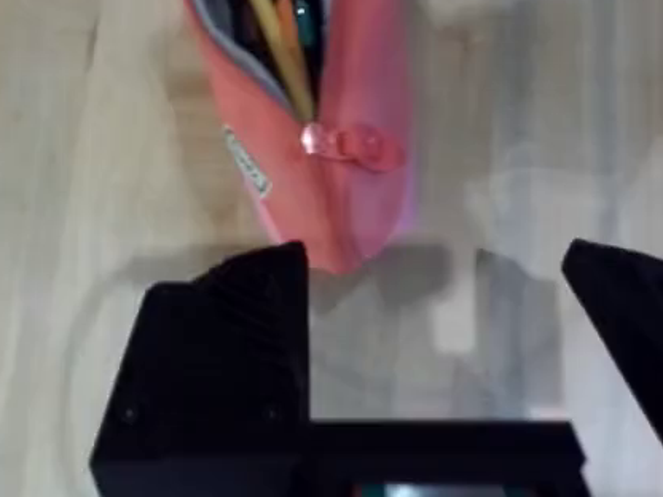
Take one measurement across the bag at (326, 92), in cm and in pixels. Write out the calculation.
Actual size ≈ 9.0 cm
Endpoints: (215, 101), (410, 86)
Size in pixels = sqrt((410 - 215)^2 + (101 - 86)^2) = 196 px
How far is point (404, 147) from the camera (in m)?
0.266
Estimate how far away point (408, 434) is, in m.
0.107
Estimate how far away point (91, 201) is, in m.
0.314
